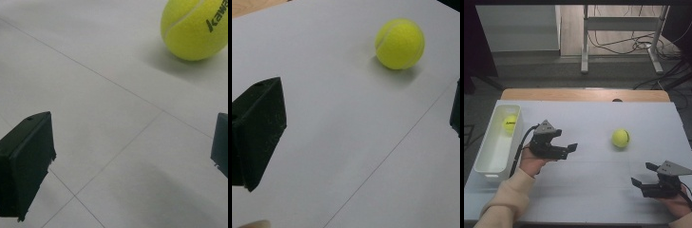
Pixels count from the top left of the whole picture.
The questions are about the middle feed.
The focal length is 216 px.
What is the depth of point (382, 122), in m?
0.248
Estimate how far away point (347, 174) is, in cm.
20.4
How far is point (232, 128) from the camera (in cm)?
6.7
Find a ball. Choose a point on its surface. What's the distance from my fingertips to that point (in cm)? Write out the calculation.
Where the fingertips would meet: at (364, 99), depth: about 10.8 cm
Ball: at (399, 44), depth: about 26.5 cm
Ahead = object depth - fingertip depth = 26.5 - 10.8 = 15.7 cm
Right of the fingertips: about 5.1 cm
Down from the fingertips: about -7.6 cm
Total distance = sqrt(ahead^2 + right^2 + down^2) = sqrt(15.7^2 + 5.1^2 + (-7.6)^2) = 18.2 cm
